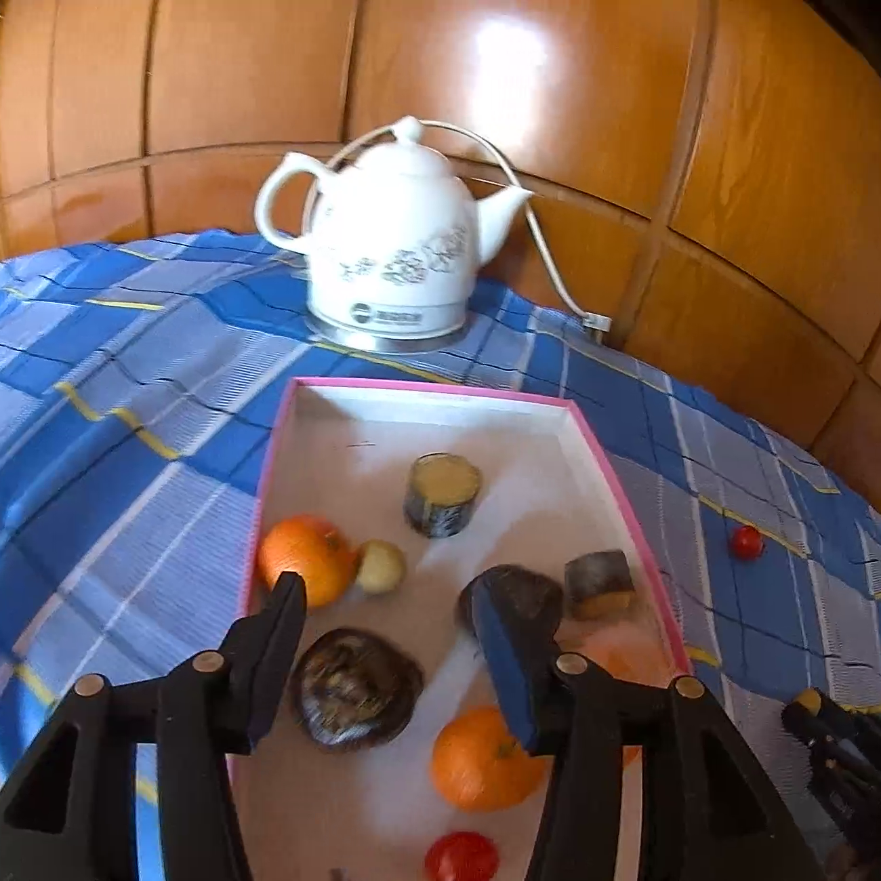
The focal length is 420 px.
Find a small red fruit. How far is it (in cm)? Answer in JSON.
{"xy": [743, 537], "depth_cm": 22.7}
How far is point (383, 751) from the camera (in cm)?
13.6
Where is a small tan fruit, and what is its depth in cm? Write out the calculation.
Location: (381, 570)
Edges: (378, 594), (384, 541)
Apparent span = √((384 − 378)² + (594 − 541)²) = 53 px
Real span ≈ 2.3 cm
Depth = focal length × real span / apparent span = 420 × 2.3 / 53 = 18.2 cm
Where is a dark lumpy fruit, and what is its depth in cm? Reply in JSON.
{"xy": [355, 689], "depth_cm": 13.0}
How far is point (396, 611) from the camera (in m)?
0.180
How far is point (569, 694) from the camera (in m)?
0.066
